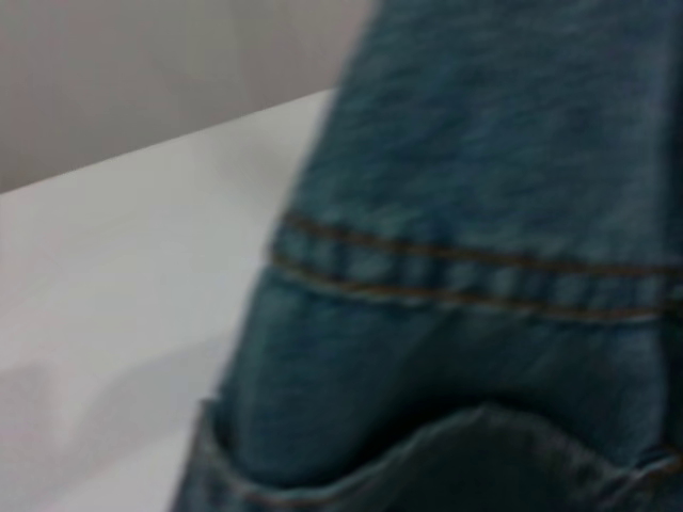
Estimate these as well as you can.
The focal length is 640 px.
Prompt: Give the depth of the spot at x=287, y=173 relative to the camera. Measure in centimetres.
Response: 52.2 centimetres

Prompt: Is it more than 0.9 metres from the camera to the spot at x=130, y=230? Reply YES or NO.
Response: NO

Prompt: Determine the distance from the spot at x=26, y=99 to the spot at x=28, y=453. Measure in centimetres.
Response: 50.7 centimetres

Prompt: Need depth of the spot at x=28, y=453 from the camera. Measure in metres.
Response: 0.315 metres

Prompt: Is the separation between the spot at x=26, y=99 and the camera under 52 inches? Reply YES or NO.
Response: YES

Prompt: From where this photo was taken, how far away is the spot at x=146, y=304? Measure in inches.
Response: 15.8 inches

